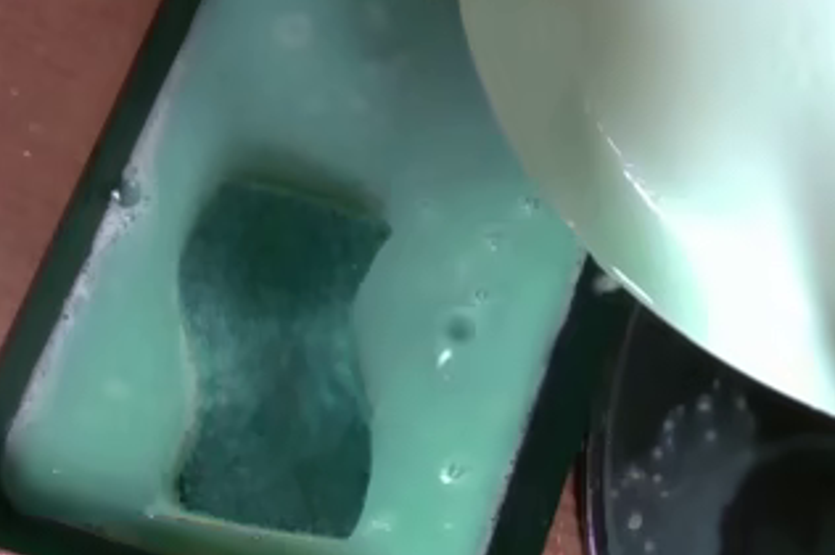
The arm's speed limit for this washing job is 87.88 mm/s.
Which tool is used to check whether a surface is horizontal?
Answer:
A spirit level
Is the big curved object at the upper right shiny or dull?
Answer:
Shiny
Along whichever side is longest, how long is the dark teal sponge at <278, 355>? Say it as you would aloud.
Answer:
Twelve centimetres
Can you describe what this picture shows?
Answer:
A dark green sponge sits in cloudy green soapy liquid in a dark tray, with a pale, shiny curved object at the upper right and a dark, wet item at the lower right.
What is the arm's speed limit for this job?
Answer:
87.88 mm/s
To grasp the dark teal sponge at <278, 355>, what opening width is needed? Say it as you would aloud.
Answer:
Six centimetres
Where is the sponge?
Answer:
The sponge is in the liquid inside the dark tray.
